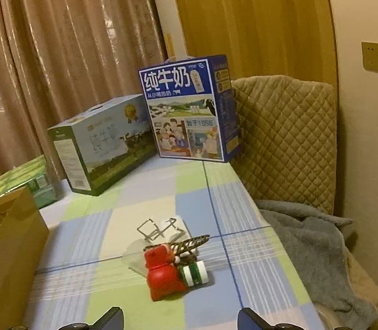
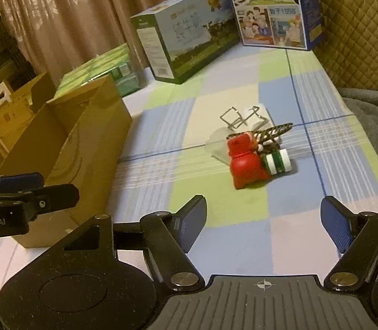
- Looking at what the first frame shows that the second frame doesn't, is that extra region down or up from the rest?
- up
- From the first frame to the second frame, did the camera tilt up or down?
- down
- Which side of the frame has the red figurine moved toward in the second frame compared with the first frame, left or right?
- right
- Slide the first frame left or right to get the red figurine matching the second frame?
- right
